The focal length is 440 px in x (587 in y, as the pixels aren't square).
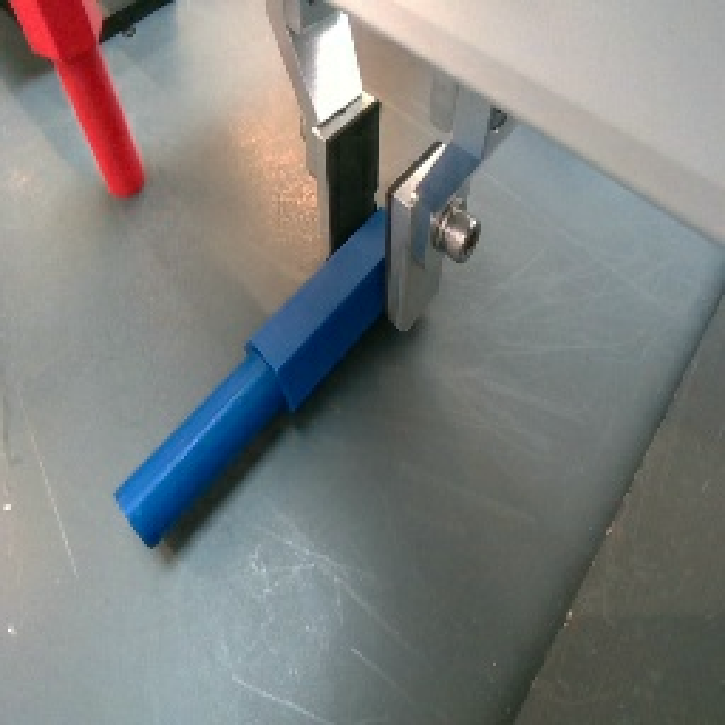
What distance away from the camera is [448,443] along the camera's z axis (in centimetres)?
13.4

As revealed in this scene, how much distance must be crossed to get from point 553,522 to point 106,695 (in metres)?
0.121

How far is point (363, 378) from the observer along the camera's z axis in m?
0.143

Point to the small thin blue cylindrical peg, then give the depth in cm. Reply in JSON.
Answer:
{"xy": [261, 406], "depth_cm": 13.8}

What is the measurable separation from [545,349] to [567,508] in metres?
0.041

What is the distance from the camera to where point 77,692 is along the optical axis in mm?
107

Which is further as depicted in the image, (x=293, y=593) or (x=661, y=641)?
(x=293, y=593)

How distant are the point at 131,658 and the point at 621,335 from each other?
0.165m

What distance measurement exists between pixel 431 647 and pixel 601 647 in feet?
0.127

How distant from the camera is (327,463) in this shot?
0.431 feet

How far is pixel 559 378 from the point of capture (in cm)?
14.3

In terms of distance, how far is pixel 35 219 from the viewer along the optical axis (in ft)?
0.565

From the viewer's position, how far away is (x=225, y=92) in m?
0.205

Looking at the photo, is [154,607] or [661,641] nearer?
[661,641]

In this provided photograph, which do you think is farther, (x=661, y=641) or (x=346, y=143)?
(x=346, y=143)

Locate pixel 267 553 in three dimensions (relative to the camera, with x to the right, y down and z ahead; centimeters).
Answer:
(-2.4, 3.9, 12.1)

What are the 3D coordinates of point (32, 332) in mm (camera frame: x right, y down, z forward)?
(-111, -8, 150)

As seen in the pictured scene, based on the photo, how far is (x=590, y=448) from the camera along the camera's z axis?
13.3cm
